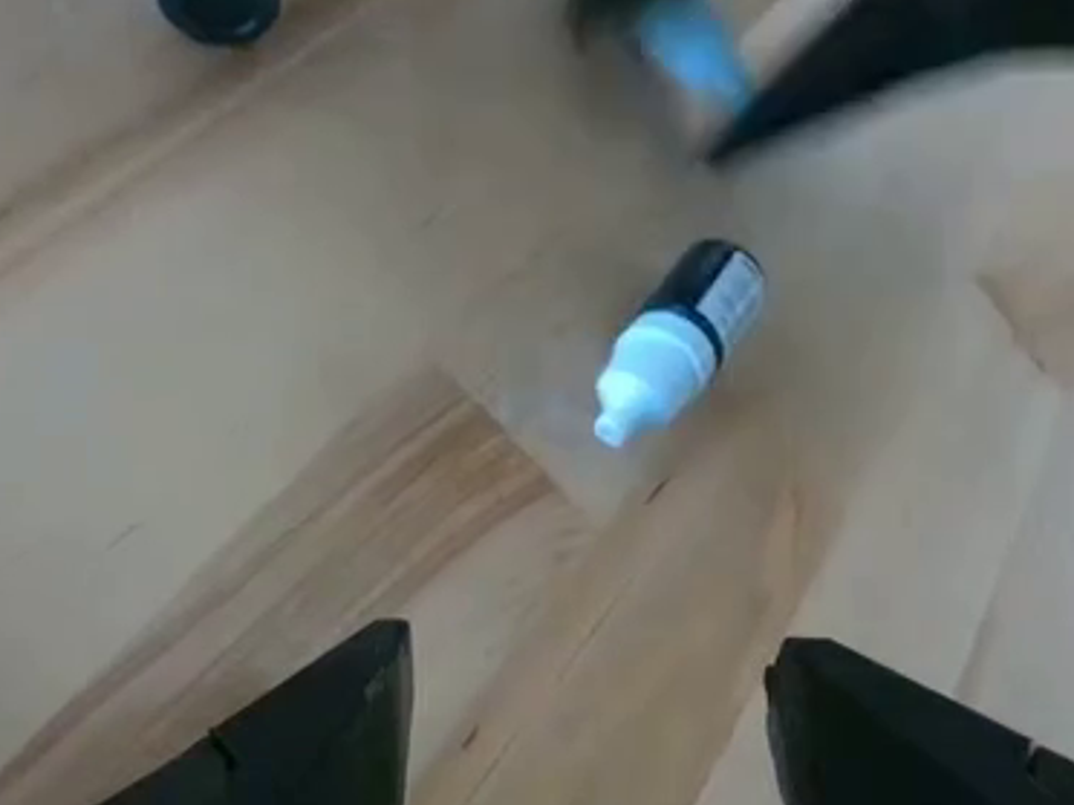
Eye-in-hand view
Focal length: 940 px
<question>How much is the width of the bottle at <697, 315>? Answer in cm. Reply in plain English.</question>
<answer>It's about 1.8 centimetres across.</answer>
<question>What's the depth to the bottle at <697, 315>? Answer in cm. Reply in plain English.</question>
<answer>The depth is 17.3 centimetres.</answer>
